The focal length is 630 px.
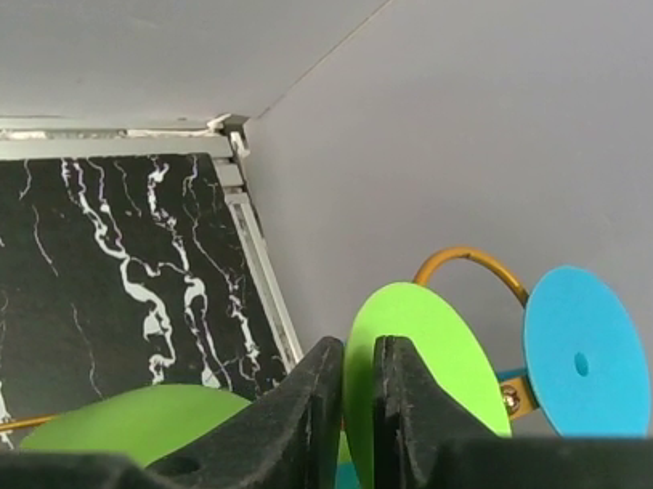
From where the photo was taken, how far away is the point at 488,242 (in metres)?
0.442

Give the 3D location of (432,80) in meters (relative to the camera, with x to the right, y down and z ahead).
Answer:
(0.080, -0.122, 0.474)

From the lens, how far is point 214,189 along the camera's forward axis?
22.67 inches

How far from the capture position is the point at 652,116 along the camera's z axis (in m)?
0.349

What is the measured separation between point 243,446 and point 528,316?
0.522ft

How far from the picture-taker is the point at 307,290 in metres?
0.595

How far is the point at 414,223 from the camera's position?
0.496m

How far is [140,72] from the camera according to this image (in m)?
0.507

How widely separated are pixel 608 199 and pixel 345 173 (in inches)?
9.44

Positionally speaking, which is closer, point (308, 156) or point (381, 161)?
point (381, 161)

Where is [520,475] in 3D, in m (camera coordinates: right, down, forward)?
(0.010, 0.012, 0.032)

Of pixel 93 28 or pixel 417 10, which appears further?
pixel 417 10

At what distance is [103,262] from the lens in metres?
0.490

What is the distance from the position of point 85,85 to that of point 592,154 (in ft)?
1.213

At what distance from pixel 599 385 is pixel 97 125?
0.452 metres

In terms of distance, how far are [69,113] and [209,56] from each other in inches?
4.58

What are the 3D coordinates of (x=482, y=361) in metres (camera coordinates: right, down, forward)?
(0.046, 0.035, 0.183)

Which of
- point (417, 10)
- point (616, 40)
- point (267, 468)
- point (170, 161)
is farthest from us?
point (170, 161)

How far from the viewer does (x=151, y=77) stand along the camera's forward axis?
0.516 m

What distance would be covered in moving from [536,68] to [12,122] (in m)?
0.377

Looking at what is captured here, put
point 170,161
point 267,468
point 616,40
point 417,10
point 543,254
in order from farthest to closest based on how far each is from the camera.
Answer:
point 170,161 → point 417,10 → point 543,254 → point 616,40 → point 267,468

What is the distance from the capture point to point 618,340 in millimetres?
242
